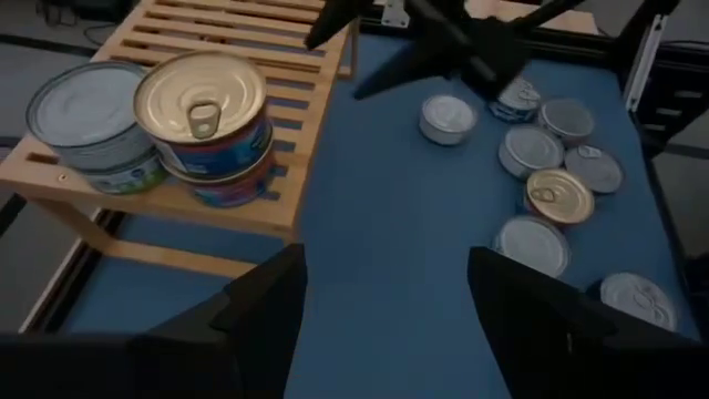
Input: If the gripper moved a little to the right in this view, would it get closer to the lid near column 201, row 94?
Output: no
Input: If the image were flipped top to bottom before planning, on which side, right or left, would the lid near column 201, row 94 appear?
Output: left
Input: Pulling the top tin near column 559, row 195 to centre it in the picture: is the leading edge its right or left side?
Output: left
